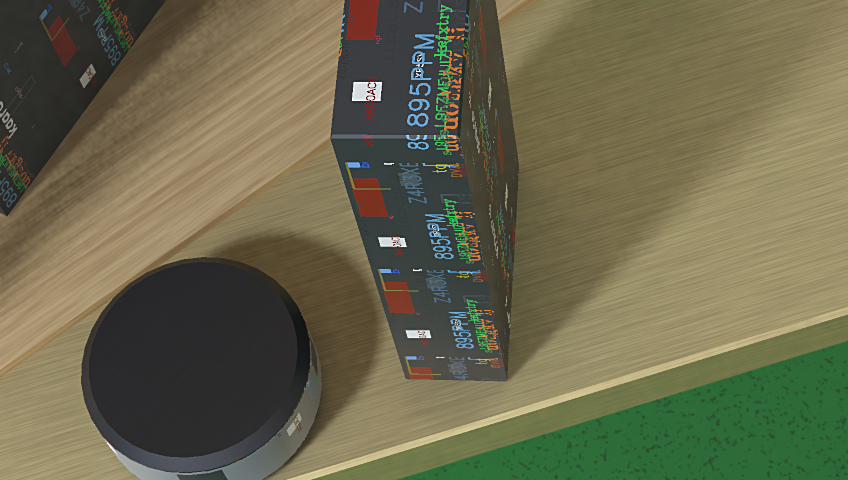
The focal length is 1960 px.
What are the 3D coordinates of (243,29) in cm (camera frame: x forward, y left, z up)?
(81.0, 7.4, 8.7)

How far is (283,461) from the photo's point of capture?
0.720 metres

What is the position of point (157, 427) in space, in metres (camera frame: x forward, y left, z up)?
(0.701, 0.095, -0.067)

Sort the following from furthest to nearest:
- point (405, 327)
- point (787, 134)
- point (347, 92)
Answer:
point (787, 134)
point (405, 327)
point (347, 92)

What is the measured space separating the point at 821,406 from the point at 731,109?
0.881 m

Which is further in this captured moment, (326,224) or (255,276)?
(326,224)

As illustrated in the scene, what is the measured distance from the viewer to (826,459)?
158.9 cm

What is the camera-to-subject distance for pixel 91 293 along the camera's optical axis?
76.2cm

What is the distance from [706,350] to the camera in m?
0.728

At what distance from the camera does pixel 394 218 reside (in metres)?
0.617

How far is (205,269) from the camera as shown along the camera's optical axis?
0.727 metres

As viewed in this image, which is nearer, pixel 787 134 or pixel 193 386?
pixel 193 386

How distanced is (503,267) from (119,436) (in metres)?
0.150

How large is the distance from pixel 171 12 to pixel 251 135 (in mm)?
71

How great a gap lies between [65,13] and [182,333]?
13.6 cm

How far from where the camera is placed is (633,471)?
1.602 metres

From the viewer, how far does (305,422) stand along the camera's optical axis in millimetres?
719
